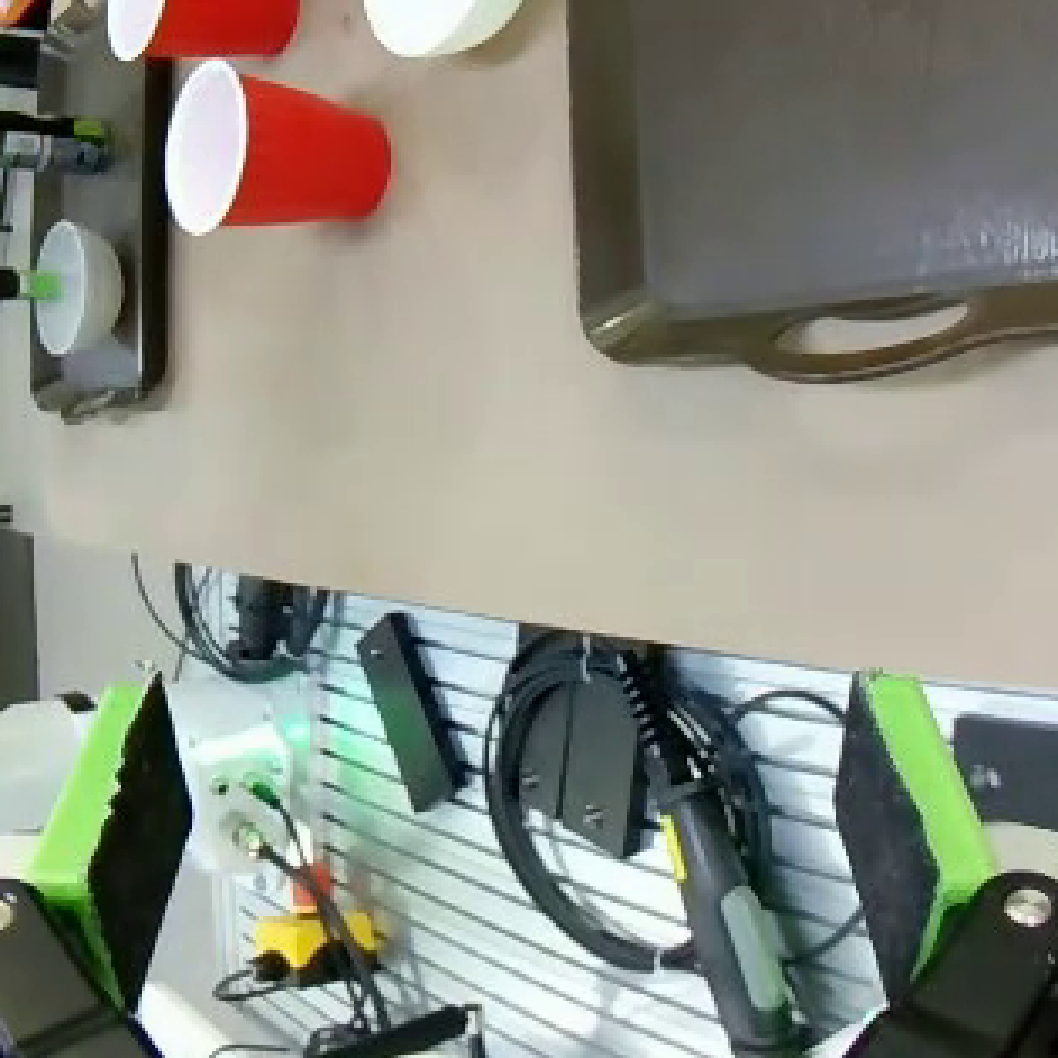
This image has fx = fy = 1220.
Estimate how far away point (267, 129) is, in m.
0.65
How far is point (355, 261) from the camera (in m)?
0.74
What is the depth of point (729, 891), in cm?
63.1
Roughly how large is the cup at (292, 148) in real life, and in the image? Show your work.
True size ≈ 13.3 cm
Edge pixels: (166, 148), (389, 148)
Apparent size = 389 - 166 = 223 px
